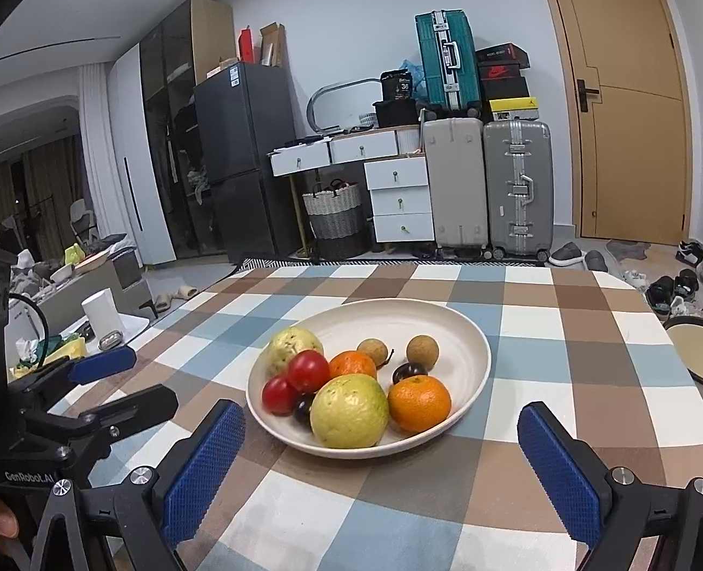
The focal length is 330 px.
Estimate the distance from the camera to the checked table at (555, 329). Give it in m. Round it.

0.28

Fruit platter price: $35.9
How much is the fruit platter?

$35.9

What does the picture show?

A plate of assorted fruit sits on a checked tablecloth between gripper jaws, with suitcases, white drawers and a dark fridge in the room behind.

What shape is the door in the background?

The door is a tall rectangle.

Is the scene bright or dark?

Bright and evenly lit

